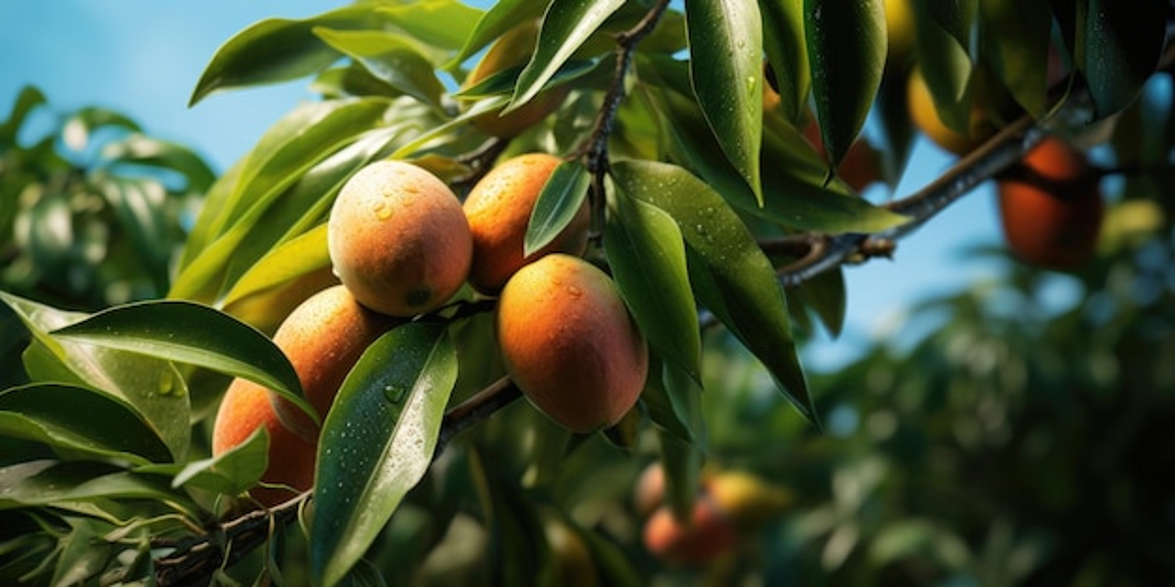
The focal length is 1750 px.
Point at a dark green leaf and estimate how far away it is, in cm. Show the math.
Position in the image: (192, 342)
Opposite edges: (51, 332), (297, 374)
Size in pixels = sqrt((297 - 51)^2 + (374 - 332)^2) = 250 px
Actual size: about 11.1 cm
Depth = focal length * actual size / size in pixels = 1750 * 11.1 / 250 = 77.7 cm
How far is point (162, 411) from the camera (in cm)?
85.6
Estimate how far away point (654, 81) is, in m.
0.96
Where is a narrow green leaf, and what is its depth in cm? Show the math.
Position in the image: (725, 269)
Opposite edges: (652, 162), (813, 421)
Size in pixels = sqrt((813 - 652)^2 + (421 - 162)^2) = 305 px
Actual size: about 14.7 cm
Depth = focal length * actual size / size in pixels = 1750 * 14.7 / 305 = 84.3 cm
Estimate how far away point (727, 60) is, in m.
0.80
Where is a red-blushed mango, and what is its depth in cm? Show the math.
Position in the image: (320, 379)
Opposite edges: (252, 494), (350, 293)
Size in pixels = sqrt((350 - 252)^2 + (494 - 293)^2) = 224 px
Actual size: about 10.4 cm
Depth = focal length * actual size / size in pixels = 1750 * 10.4 / 224 = 81.2 cm
